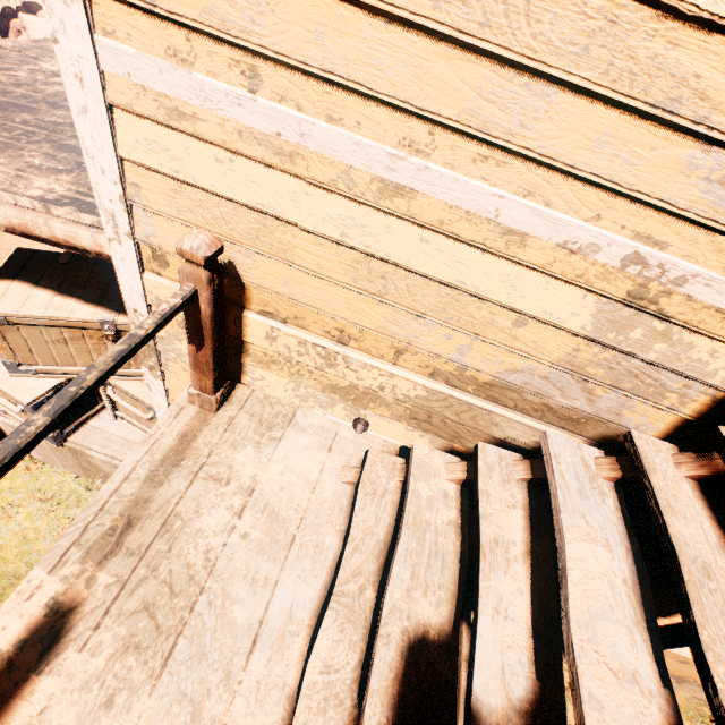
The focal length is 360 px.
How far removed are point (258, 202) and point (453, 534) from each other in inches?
70.4

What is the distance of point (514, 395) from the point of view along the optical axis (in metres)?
2.04

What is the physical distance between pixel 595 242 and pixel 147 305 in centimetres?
241

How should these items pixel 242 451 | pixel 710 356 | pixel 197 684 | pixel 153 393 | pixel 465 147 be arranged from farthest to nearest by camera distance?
pixel 153 393, pixel 242 451, pixel 710 356, pixel 197 684, pixel 465 147

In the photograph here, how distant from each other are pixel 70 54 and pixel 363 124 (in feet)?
3.87

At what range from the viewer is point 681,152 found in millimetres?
1169

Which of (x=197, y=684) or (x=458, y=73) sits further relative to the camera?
(x=197, y=684)

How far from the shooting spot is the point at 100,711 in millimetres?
1364

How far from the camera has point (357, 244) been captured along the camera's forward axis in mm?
1649

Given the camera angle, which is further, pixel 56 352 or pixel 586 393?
pixel 56 352

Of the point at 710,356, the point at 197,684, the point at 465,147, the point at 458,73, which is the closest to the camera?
the point at 458,73

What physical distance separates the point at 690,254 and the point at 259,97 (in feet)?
5.62

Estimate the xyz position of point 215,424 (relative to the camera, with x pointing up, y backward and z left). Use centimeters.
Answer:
(-39, -226, 92)

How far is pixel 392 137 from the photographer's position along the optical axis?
4.41 ft

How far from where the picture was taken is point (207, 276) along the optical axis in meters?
1.62

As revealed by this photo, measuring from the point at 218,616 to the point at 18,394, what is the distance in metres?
3.48

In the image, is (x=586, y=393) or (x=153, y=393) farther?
(x=153, y=393)

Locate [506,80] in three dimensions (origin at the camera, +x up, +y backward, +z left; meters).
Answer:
(0.90, -1.16, -0.46)

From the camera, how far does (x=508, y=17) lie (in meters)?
1.06

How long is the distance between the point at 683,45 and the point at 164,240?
7.09ft

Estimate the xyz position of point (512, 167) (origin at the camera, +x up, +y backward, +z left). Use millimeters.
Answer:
(708, -1313, -544)

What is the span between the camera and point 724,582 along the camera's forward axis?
1.18 m

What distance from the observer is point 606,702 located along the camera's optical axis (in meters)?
1.03
